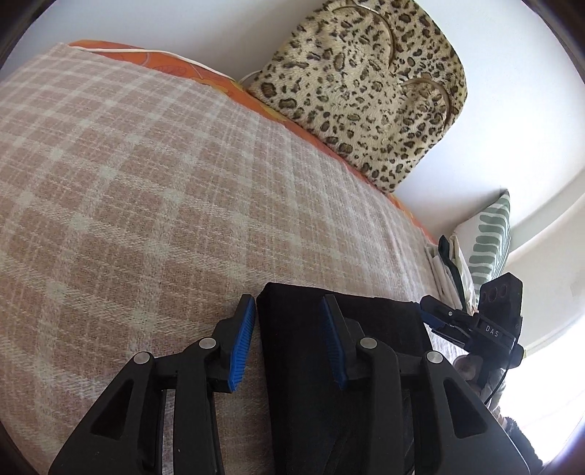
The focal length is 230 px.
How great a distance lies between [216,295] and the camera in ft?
0.38

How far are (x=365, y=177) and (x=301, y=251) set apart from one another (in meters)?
0.29

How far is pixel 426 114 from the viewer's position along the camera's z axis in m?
0.33

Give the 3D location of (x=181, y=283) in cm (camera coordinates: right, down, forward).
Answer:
(-5.6, 2.1, 10.7)

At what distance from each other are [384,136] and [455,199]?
0.50m

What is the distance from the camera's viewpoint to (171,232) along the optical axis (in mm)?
116

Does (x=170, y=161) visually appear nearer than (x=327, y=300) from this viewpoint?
No

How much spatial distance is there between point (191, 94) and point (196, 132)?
0.07 metres

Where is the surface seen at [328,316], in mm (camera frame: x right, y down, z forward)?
(18, 34, 99)

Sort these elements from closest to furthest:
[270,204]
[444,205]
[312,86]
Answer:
[270,204], [312,86], [444,205]

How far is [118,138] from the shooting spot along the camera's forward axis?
114 millimetres

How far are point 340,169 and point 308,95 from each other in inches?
5.12

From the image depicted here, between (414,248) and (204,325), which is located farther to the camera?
(414,248)

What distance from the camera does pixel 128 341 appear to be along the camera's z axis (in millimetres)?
75

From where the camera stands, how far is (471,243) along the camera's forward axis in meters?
0.68

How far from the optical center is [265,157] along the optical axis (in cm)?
21.3

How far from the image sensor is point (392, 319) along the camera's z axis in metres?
0.19

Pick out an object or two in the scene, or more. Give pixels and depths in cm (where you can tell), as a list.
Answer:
- black folded garment (300, 365): 10.9 cm
- pink plaid blanket (146, 183): 11.8 cm
- green-patterned pillow (490, 238)
- leopard-print cushion (366, 84): 29.5 cm
